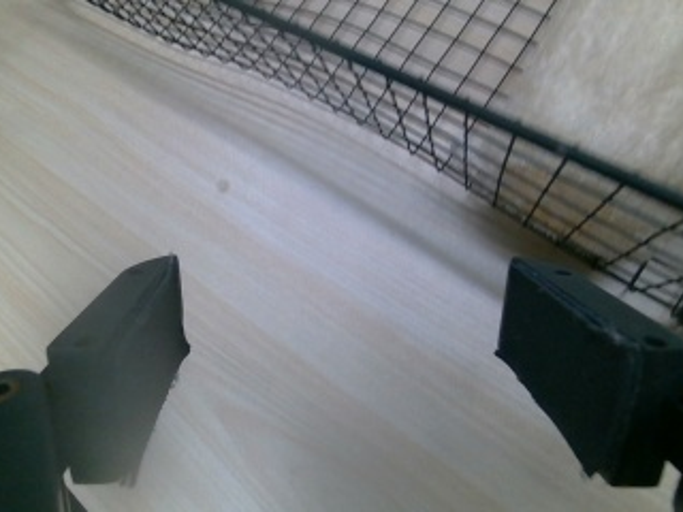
A string stretched from point (x=538, y=476) to point (x=148, y=186) would measure 20.4 cm.
A string stretched from point (x=654, y=491) to point (x=306, y=470) would measure 11.3 cm.
A string stretched from point (x=269, y=233) to point (x=630, y=186) would measure 13.7 cm.
